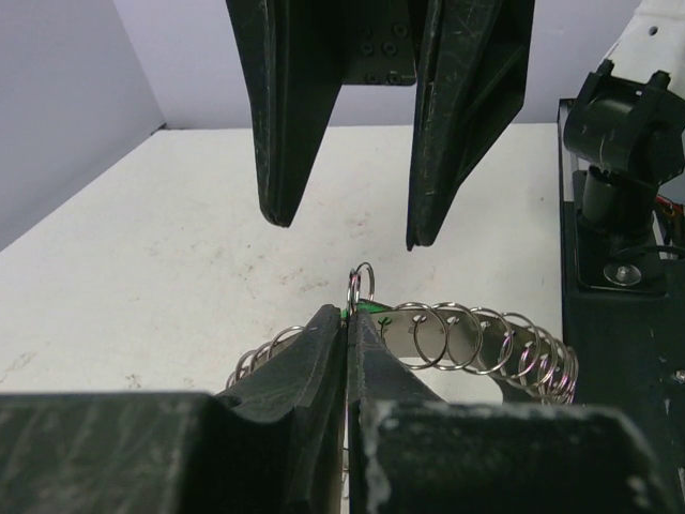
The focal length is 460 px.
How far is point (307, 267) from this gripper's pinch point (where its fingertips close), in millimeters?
351

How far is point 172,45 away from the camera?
2.750 feet

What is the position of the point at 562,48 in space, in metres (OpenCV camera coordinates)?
(0.312, -0.295, 0.640)

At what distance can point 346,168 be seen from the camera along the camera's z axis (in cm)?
65.1

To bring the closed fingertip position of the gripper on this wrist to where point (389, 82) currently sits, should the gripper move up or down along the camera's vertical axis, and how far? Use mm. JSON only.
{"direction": "up", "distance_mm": 91}

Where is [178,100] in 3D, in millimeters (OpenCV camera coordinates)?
(-317, -303, 911)

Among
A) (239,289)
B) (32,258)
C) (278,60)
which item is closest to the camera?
(278,60)

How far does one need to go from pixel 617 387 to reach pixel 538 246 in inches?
6.66

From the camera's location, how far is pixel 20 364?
0.459 metres

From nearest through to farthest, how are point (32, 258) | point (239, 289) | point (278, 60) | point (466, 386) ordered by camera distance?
point (278, 60) → point (466, 386) → point (239, 289) → point (32, 258)

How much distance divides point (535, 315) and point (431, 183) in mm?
296

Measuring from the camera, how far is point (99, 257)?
1.922 feet

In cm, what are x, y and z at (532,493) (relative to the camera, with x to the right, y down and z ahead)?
(1.2, 1.5, 2.9)

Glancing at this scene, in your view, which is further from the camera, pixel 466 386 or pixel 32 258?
pixel 32 258

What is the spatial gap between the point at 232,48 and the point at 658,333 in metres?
0.753

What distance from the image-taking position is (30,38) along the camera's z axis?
2.250ft

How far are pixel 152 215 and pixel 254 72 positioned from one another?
0.541 meters

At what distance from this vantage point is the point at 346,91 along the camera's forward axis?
2.541 ft

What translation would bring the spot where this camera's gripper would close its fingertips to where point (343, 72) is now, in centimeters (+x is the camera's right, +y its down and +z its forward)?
(-0.1, -9.7, 4.8)

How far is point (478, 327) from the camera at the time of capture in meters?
0.149

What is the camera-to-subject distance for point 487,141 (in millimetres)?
169

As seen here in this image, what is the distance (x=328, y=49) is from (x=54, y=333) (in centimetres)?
45.1

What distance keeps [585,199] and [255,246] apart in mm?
356

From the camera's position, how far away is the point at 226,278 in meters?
0.507

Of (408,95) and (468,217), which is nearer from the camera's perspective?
(468,217)

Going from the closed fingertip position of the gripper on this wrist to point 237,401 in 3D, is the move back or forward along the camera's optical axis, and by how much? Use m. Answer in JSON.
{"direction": "back", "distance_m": 0.076}

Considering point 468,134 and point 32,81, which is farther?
point 32,81
